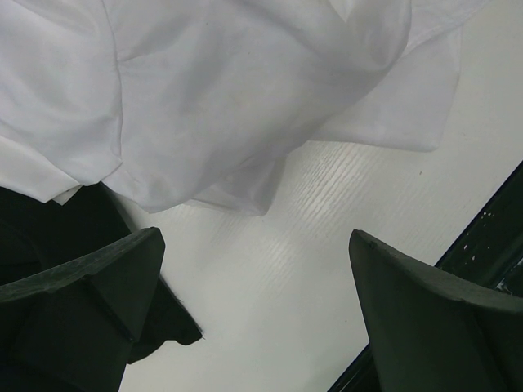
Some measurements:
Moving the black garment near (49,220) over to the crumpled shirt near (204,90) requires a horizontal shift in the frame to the right.
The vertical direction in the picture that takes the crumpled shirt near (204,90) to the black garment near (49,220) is down.
